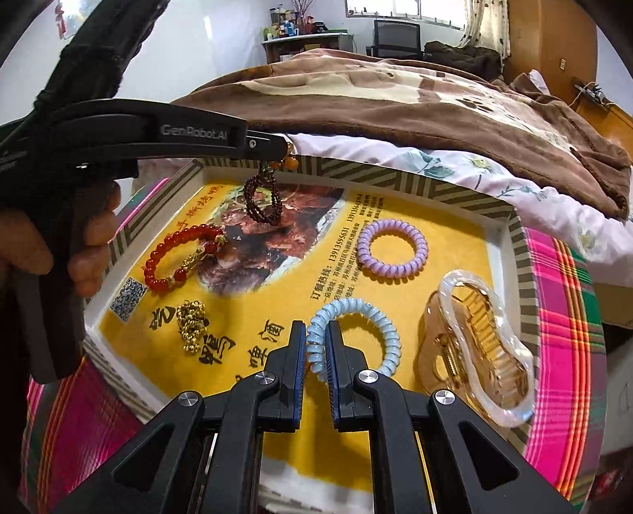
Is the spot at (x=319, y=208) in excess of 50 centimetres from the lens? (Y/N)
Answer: N.
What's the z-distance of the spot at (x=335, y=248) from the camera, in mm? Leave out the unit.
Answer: 180
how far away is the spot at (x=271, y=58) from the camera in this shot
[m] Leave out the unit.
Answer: 1.741
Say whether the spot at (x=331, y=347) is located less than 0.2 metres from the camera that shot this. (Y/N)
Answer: Y.
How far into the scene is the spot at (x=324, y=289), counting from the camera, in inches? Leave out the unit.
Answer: 6.3
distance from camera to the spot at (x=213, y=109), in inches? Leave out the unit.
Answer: 20.8
